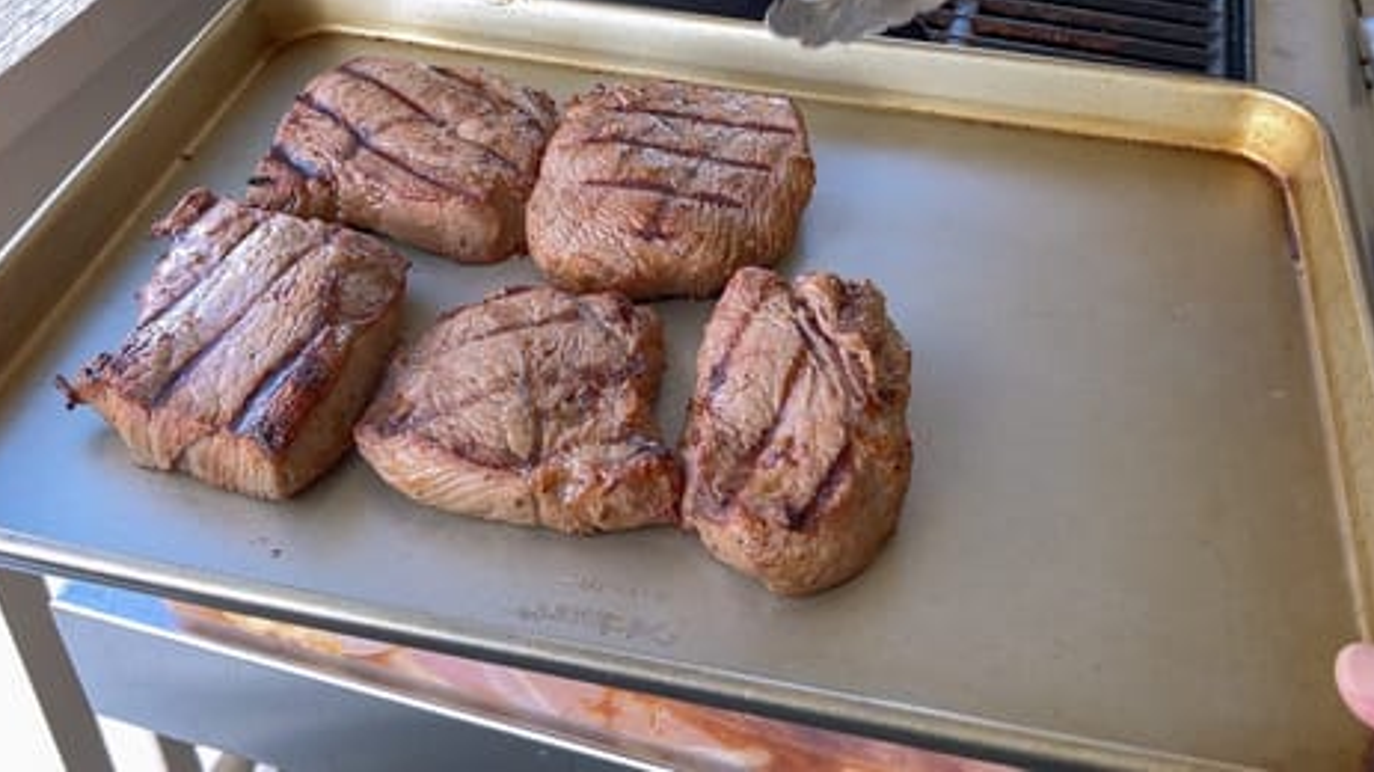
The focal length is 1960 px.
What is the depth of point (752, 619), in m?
0.581
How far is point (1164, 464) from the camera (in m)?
0.621
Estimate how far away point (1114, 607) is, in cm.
58.1
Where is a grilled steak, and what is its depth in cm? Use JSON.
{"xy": [250, 345], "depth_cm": 62.5}
